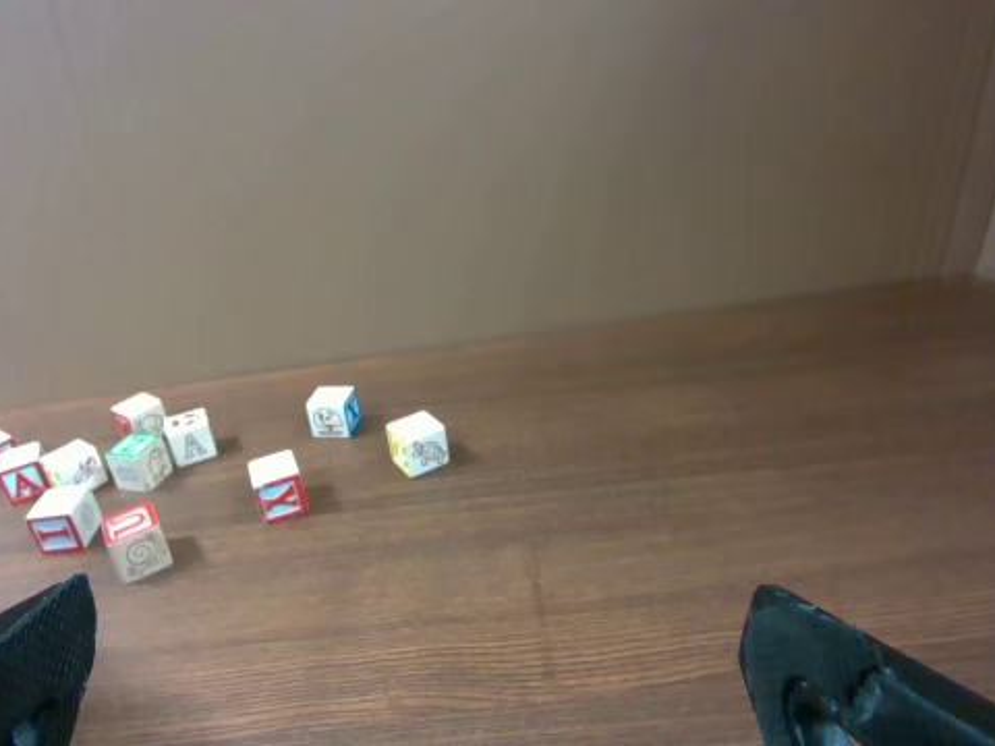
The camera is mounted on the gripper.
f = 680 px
Tell me how wide the pale cube at pixel column 137, row 456 is. Measure in m. 0.041 metres
How far is the pale cube at pixel column 137, row 456 to the top cube at pixel column 334, row 400 in m? 0.144 metres
